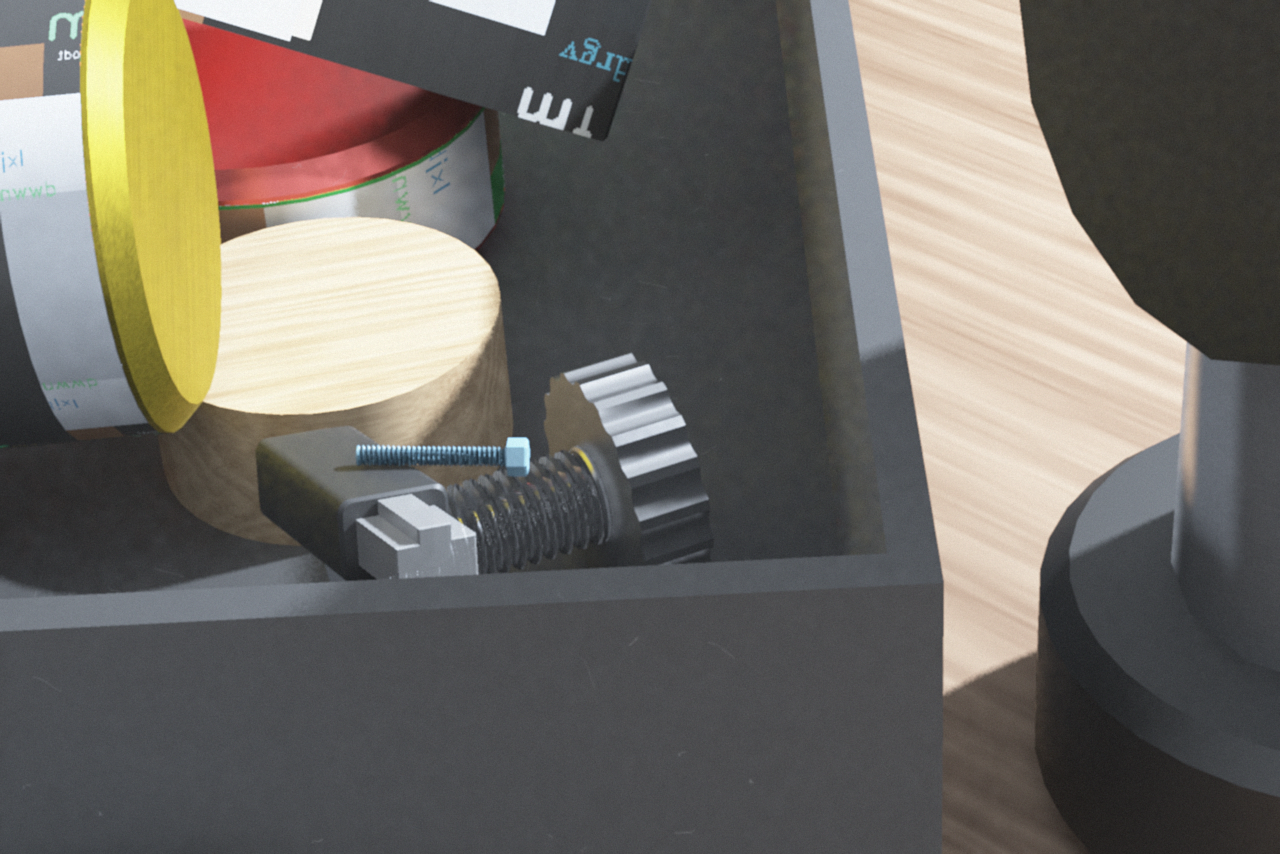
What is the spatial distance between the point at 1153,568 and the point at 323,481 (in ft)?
0.380

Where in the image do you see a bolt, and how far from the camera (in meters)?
(450, 456), 0.388 meters

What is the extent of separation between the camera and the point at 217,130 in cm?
49.2

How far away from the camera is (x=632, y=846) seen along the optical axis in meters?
0.339

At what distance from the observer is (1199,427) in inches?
14.01

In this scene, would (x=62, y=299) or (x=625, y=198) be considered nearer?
(x=62, y=299)

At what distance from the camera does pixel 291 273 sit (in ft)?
1.532

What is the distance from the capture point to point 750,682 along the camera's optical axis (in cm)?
32.4

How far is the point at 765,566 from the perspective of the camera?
320 mm

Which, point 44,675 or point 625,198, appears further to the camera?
point 625,198

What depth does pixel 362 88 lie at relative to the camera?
502mm

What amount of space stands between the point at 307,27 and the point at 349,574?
12.7cm

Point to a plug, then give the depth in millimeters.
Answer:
(360, 509), 376 millimeters

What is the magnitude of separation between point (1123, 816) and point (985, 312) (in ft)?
0.491

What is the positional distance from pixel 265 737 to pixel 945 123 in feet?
0.887

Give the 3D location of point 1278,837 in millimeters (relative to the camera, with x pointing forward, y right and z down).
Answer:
(351, 81, 52)

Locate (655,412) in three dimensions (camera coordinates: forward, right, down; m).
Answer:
(0.411, 0.002, -0.002)

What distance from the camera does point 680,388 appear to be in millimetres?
479

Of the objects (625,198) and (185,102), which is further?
(625,198)
